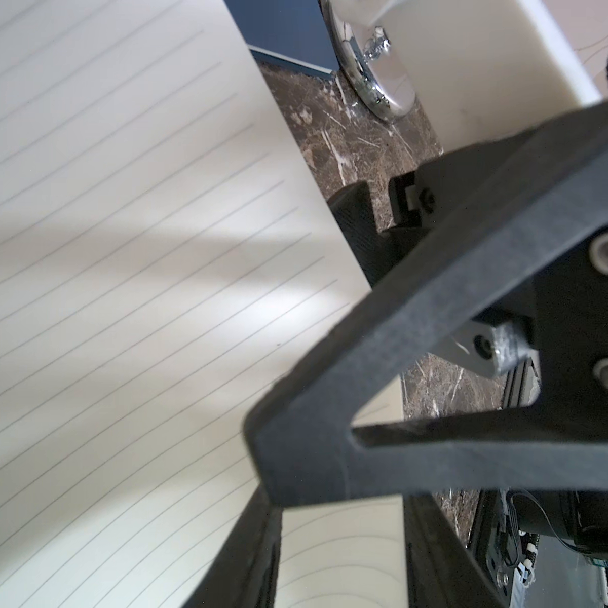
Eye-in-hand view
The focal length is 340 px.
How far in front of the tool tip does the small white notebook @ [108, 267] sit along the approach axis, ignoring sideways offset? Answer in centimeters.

6.5 centimeters

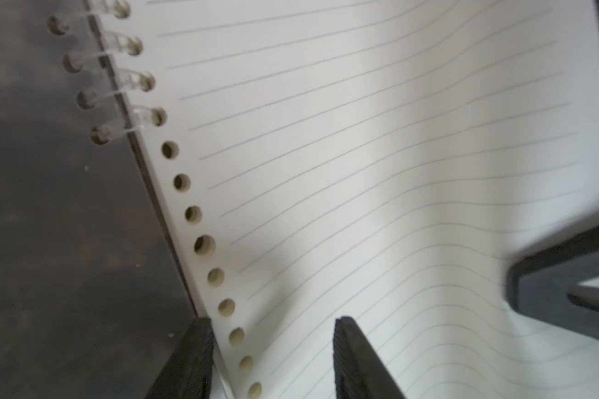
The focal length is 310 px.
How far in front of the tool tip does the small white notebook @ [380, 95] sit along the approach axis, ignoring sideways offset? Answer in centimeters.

6.0 centimeters

